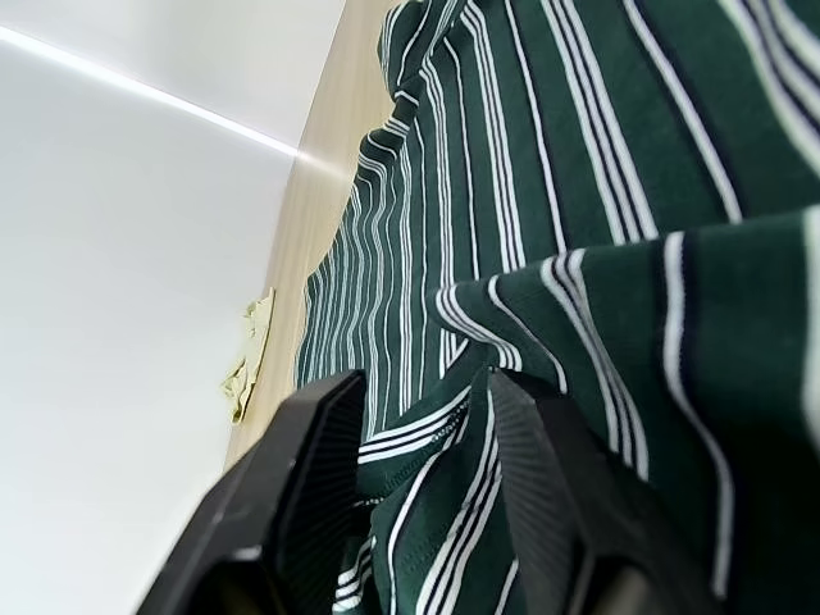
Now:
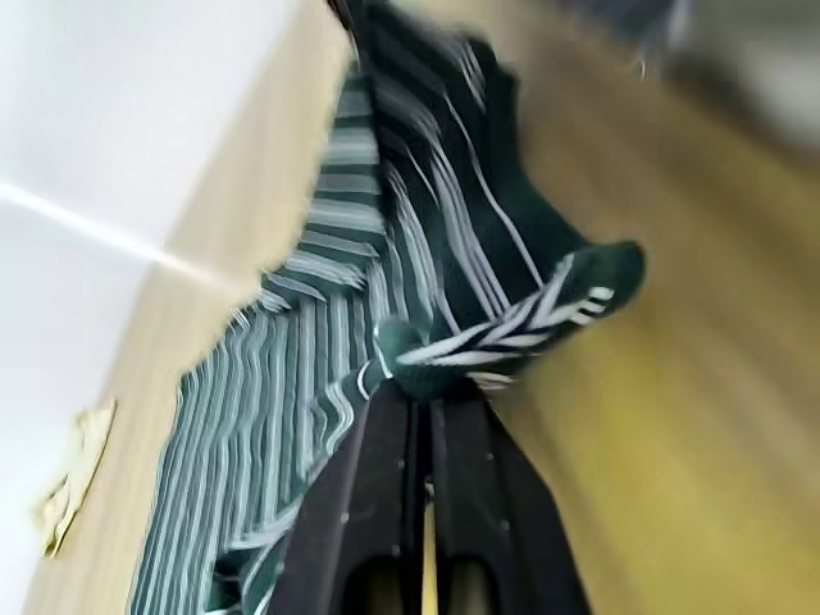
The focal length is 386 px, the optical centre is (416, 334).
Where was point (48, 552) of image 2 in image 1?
[236, 418]
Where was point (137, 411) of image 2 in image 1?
[293, 294]
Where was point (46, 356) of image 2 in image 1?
[217, 249]
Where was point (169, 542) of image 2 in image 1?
hidden
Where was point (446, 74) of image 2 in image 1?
out of view
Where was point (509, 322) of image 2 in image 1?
moved
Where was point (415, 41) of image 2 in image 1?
out of view
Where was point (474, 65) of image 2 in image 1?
out of view
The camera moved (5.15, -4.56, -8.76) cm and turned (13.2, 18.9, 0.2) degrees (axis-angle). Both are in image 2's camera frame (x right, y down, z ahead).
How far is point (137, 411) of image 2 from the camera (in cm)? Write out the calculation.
Match in image 1: (293, 294)
Lens distortion: small
With the camera's turn undone = (293, 294) rotated by (-13.2, -18.9, -0.2) degrees = (128, 386)
Parallax in y = 386 − 411 = -25 px
Pixels from centre = 386 − 334 = 52 px
Depth = (focal length × move down − pixels from centre × move ahead) / parallax = (386 × (-4.56) − 52 × (-8.76)) / (-25) = (-1760.16 − (-455.52)) / (-25) = -1304.64 / (-25) = 52.2 cm
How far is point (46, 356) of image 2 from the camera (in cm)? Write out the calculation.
Match in image 1: (217, 249)
Lens distortion: small
With the camera's turn undone = (217, 249) rotated by (-13.2, -18.9, -0.2) degrees = (23, 331)
Parallax in y = 331 − 356 = -25 px
Pixels from centre = 331 − 334 = -3 px
Depth = (focal length × move down − pixels from centre × move ahead) / parallax = (386 × (-4.56) − (-3) × (-8.76)) / (-25) = (-1760.16 − 26.28) / (-25) = -1786.44 / (-25) = 71.5 cm
